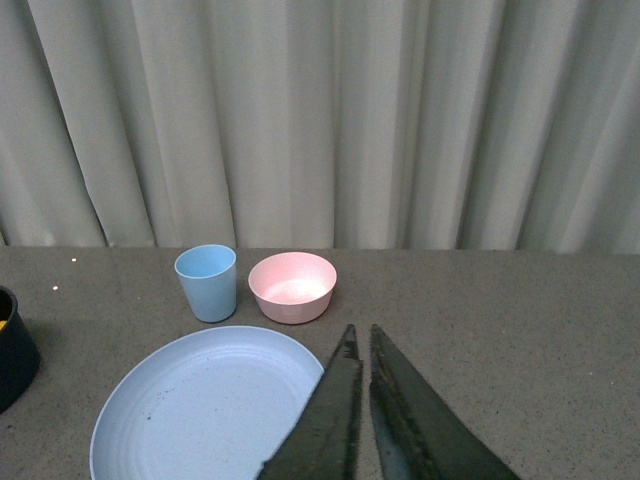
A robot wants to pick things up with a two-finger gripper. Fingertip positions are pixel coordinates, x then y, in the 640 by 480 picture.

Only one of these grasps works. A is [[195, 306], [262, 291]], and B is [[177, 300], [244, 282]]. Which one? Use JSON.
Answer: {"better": "B", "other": "slips"}

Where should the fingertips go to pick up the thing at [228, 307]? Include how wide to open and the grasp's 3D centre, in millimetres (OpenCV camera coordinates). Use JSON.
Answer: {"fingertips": [[175, 299], [246, 284]], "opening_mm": 89, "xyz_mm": [-140, 60, 511]}

